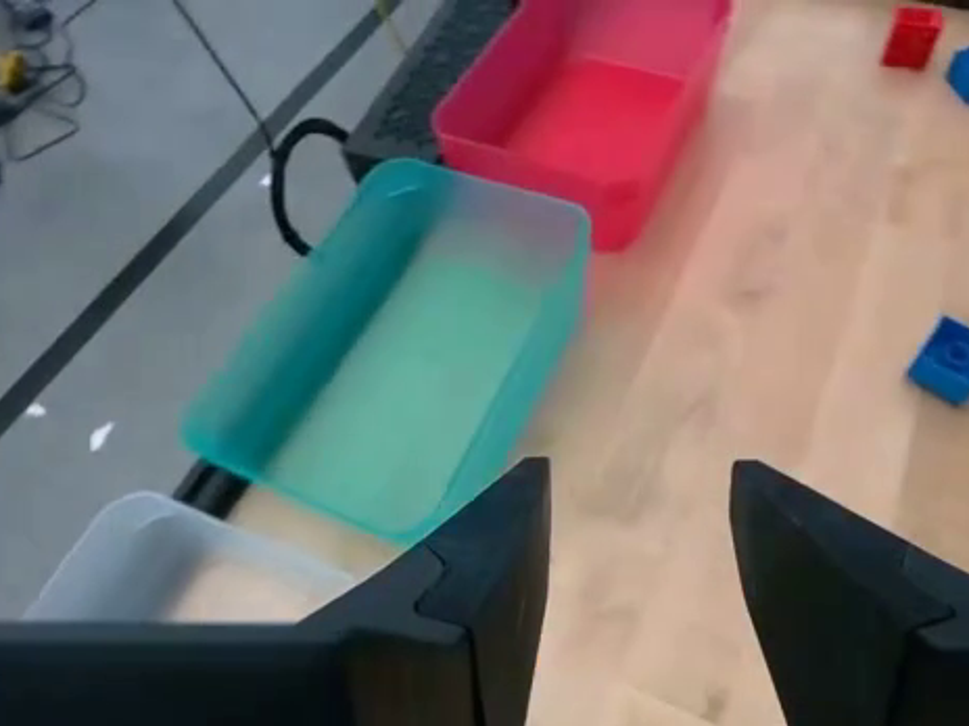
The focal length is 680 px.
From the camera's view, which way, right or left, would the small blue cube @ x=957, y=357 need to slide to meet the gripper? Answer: Left.
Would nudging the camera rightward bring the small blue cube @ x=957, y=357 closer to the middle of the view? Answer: Yes.
